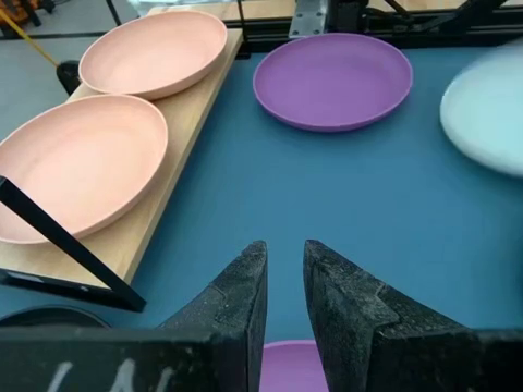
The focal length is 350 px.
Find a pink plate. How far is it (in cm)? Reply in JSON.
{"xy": [151, 58], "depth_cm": 49.0}
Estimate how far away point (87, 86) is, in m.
0.433
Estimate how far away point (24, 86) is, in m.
2.398
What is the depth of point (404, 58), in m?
0.450
